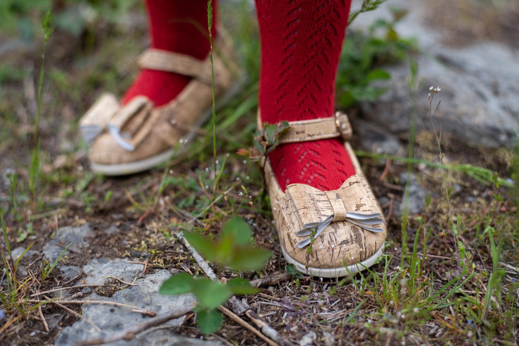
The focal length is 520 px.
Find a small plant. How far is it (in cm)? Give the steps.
Location: (37, 120)
Opposite edges: (32, 204), (49, 8)
Apparent span = √((49 − 32)² + (204 − 8)²) = 197 px
Real span ≈ 13.2 cm
Depth = focal length × real span / apparent span = 520 × 13.2 / 197 = 34.8 cm
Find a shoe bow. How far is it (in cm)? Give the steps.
Location: (330, 209)
Opposite edges: (281, 212), (377, 204)
Apparent span = √((377 − 281)² + (212 − 204)²) = 96 px
Real span ≈ 5.7 cm
Depth = focal length × real span / apparent span = 520 × 5.7 / 96 = 30.9 cm
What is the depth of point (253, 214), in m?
0.341
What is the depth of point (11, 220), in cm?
35.5
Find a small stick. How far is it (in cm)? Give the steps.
Location: (99, 302)
Opposite edges: (28, 299), (154, 311)
Apparent span = √((154 − 28)² + (311 − 299)²) = 127 px
Real span ≈ 6.8 cm
Depth = focal length × real span / apparent span = 520 × 6.8 / 127 = 27.8 cm
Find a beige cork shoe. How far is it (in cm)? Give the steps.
Location: (327, 211)
Opposite edges: (308, 121), (339, 275)
Apparent span = √((339 − 308)² + (275 − 121)²) = 157 px
Real span ≈ 9.2 cm
Depth = focal length × real span / apparent span = 520 × 9.2 / 157 = 30.5 cm
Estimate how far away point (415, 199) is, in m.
0.365
